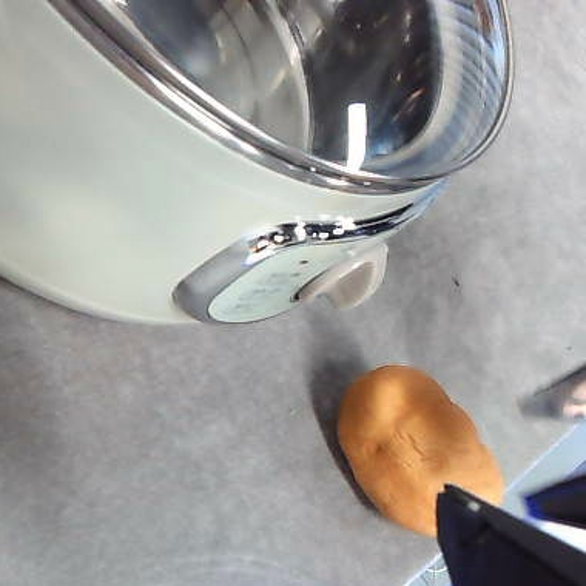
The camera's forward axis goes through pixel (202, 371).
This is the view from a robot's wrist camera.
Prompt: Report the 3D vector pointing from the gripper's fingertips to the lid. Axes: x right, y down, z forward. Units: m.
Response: (0.068, -0.166, 0.203)

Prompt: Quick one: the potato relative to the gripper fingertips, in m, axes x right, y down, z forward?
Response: (0.103, 0.010, 0.203)

